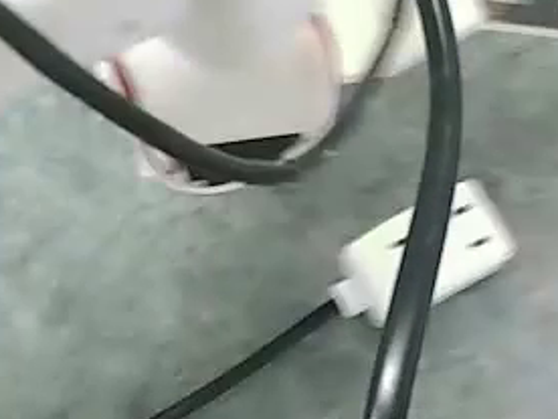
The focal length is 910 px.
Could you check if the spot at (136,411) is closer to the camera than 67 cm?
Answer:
Yes.
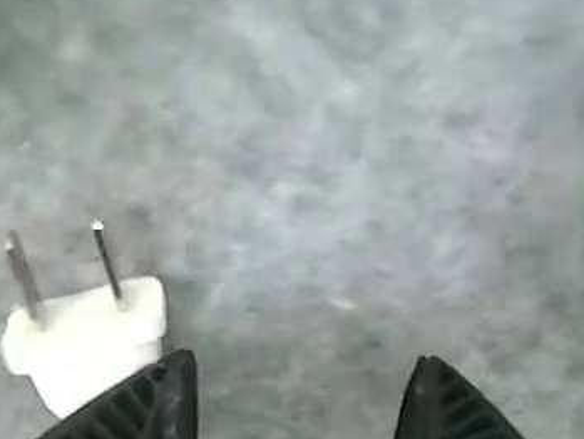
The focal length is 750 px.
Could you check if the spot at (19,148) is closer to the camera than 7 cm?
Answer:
No.
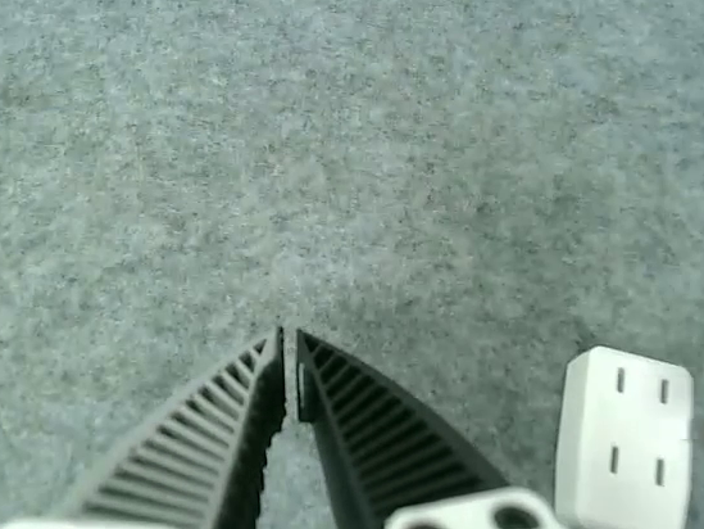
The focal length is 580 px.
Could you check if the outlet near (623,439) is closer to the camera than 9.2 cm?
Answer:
No.
